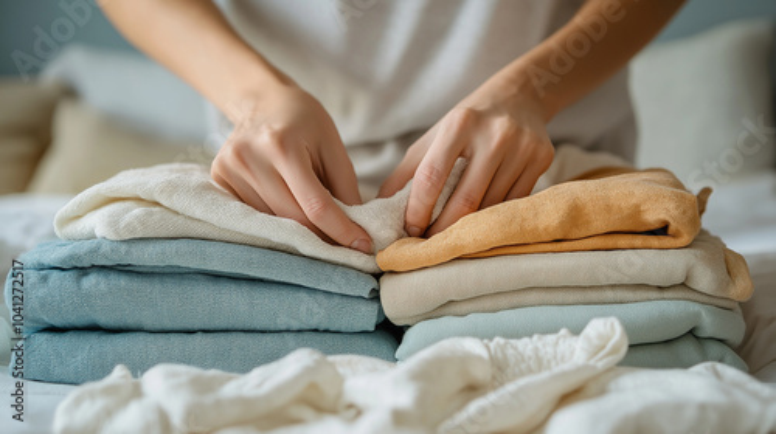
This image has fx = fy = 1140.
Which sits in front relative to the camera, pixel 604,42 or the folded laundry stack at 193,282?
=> The folded laundry stack at 193,282
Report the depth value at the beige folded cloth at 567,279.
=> 85.5 centimeters
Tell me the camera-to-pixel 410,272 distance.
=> 88.6 centimeters
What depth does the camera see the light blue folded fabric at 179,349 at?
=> 87.2 centimeters
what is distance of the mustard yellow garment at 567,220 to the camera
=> 86.1 centimeters
